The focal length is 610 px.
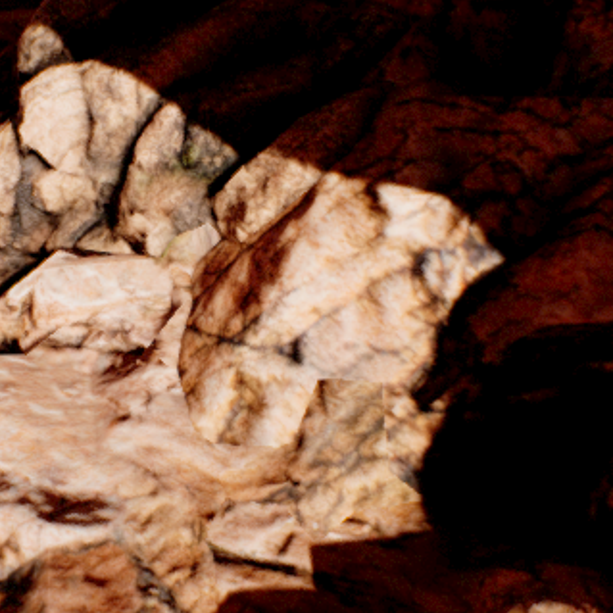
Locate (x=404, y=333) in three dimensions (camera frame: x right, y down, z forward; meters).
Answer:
(0.82, 0.24, 5.71)

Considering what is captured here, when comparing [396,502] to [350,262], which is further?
[350,262]

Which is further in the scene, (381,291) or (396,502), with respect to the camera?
(381,291)

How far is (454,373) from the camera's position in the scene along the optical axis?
5593mm

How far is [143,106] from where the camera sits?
22.9ft

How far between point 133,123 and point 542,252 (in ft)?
14.9

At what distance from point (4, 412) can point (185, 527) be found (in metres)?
1.82

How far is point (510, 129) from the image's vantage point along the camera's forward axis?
6.23 meters

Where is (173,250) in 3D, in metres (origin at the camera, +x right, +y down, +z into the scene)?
(-1.59, -0.66, 7.09)

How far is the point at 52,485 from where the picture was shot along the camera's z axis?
173 inches

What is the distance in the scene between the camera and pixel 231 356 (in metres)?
5.63

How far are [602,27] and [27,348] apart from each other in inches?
259

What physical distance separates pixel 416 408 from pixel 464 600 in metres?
1.57

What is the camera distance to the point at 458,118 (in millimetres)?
6464

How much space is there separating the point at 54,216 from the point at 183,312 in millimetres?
2356

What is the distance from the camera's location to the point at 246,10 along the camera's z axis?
710 cm

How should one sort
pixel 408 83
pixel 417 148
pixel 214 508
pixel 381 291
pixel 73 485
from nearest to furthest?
pixel 73 485
pixel 214 508
pixel 381 291
pixel 417 148
pixel 408 83

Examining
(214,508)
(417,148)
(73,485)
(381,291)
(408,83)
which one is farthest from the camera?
(408,83)

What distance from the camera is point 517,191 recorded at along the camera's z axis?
235 inches

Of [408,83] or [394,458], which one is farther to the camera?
[408,83]

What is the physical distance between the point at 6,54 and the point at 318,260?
9.13 meters

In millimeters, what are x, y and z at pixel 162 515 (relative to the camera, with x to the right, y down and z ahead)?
(-1107, 1595, 4535)

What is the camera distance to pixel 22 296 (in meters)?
6.39
